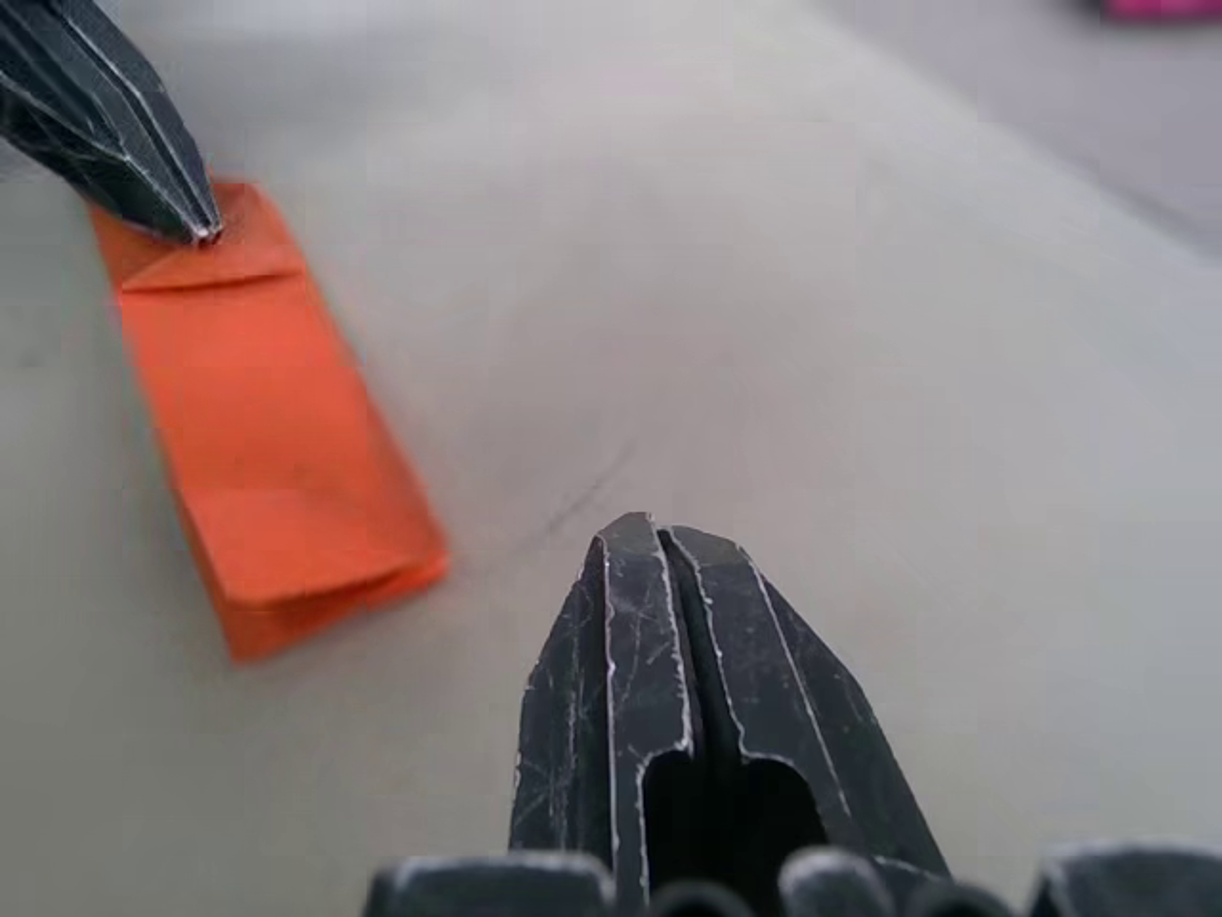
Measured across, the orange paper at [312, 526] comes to 4 cm.
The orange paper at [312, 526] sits 12 cm from the camera.
